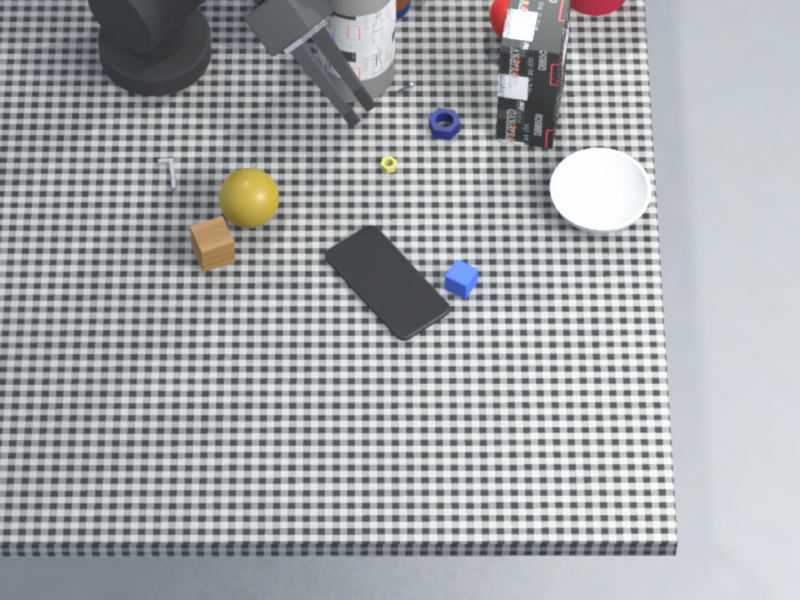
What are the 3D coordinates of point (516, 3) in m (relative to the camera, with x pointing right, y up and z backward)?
(0.129, 0.328, -3.840)

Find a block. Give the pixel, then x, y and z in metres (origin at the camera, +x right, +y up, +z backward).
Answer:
[212, 244], at (-0.206, 0.061, -3.818)

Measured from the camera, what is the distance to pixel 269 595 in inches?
172.81

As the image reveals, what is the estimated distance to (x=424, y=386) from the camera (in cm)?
376.1

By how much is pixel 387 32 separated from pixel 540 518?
0.60 meters

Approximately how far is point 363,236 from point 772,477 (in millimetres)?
874

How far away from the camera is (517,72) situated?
384.0 centimetres

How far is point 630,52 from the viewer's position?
4.03m

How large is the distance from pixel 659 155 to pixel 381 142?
92.2cm

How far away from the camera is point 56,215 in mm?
3885

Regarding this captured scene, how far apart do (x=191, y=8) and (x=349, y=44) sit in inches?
7.29

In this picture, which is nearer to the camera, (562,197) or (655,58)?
(562,197)

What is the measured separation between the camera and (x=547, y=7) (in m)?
3.84

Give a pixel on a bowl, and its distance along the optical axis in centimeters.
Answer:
[600,190], 390.7 centimeters

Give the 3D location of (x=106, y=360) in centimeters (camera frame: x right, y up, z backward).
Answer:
(-31.9, -6.6, -377.6)

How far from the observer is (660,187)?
475.7 cm

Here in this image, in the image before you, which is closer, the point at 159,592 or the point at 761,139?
the point at 159,592

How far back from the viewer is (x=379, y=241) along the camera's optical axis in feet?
12.66
